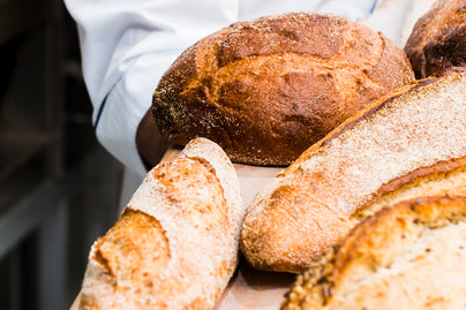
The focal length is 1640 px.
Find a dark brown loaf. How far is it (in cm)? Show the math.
Position in the image: (275, 84)
Edge pixels: (152, 112), (404, 54)
Apparent size = √((404 - 152)² + (112 - 54)²) = 259 px
Real size ≈ 19.5 cm
Depth = focal length · real size / apparent size = 1640 · 19.5 / 259 = 123.5 cm
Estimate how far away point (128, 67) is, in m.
1.52
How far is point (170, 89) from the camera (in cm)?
127.5
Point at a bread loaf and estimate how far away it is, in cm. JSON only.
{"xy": [158, 266], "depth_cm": 104.5}
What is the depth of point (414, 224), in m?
1.03
